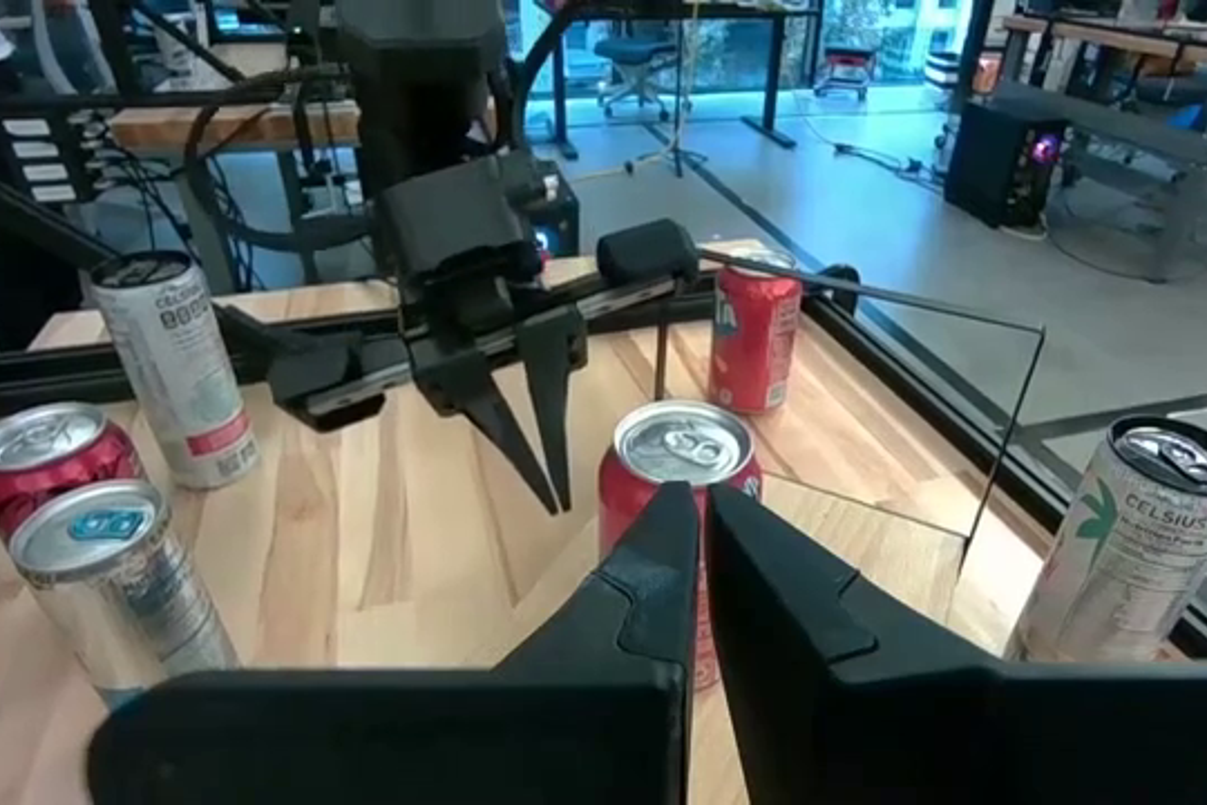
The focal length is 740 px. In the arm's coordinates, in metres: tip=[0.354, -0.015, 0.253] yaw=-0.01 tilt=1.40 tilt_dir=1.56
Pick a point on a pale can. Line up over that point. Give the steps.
Pale can: at (148, 287)
Spot straight below the gripper: below the picture
Gap right in the picture ≈ -0.296 m
Gap up in the picture ≈ 0.315 m
Picture right, in the arm's axes = (cos(yaw), sin(yaw)) = (cos(-0.01), sin(-0.01)) = (1.000, -0.010)
Picture up, in the arm's axes = (-sin(yaw), cos(yaw)) = (0.010, 1.000)
Move = gap right × picture right + gap up × picture up = -0.296 × (1.000, -0.010) + 0.315 × (0.010, 1.000) = (-0.293, 0.318) m
Target = tip + move = (0.354, -0.015) + (-0.293, 0.318) = (0.061, 0.303) m
Distance to move = √((-0.293)² + 0.318²) = 0.432 m
Lined up before the move (within 0.02 m)? 0.432 ≥ 0.02, so no
